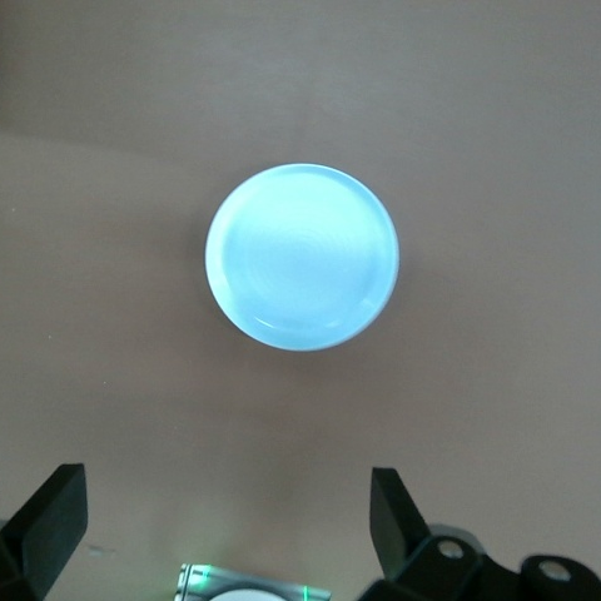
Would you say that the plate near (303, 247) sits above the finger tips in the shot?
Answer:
yes
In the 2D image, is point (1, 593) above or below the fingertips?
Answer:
below
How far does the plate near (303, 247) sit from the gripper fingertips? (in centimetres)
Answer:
34.2 centimetres
